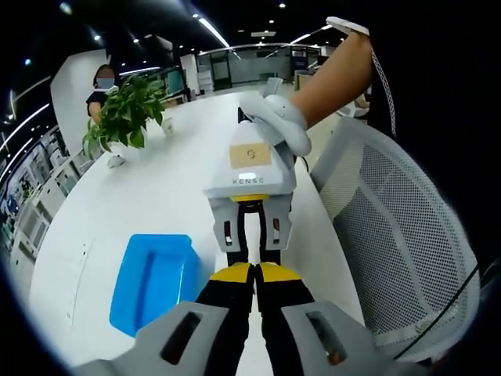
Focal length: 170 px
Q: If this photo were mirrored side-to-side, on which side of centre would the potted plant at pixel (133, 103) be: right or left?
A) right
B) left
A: A
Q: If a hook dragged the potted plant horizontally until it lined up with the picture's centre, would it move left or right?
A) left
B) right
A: B
